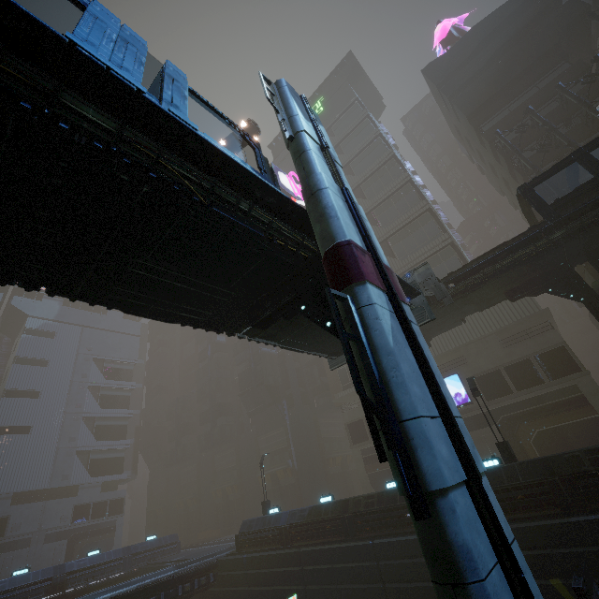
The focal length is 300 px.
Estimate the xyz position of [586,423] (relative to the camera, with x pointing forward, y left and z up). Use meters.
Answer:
(23.28, -22.30, -9.64)

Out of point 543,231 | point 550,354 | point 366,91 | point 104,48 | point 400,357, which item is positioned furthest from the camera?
point 366,91

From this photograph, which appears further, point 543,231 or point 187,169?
point 543,231

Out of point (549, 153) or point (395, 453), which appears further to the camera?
point (549, 153)

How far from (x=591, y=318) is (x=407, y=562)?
32.9 m

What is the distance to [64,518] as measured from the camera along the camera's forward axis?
48.3m

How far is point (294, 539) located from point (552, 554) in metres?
15.8

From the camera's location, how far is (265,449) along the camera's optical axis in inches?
1773

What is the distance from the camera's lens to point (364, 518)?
18.5m

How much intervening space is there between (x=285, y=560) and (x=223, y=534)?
33.1 metres

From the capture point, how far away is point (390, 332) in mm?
5266

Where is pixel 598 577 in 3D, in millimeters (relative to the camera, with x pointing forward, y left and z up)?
(11570, -11552, -10721)

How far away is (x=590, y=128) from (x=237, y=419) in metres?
56.5

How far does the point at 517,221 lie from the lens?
220ft

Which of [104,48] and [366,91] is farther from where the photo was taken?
[366,91]

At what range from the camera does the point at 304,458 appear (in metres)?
40.1

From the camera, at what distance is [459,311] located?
20.7 metres

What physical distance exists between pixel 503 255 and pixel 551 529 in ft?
42.9

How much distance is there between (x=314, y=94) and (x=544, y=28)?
4330 centimetres

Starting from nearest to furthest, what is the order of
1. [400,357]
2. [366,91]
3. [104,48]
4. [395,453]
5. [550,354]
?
1. [395,453]
2. [400,357]
3. [104,48]
4. [550,354]
5. [366,91]

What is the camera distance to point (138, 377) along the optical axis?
70.6m

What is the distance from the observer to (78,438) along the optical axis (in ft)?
179

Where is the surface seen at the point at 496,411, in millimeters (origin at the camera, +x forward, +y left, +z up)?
(27391, -18018, -10229)
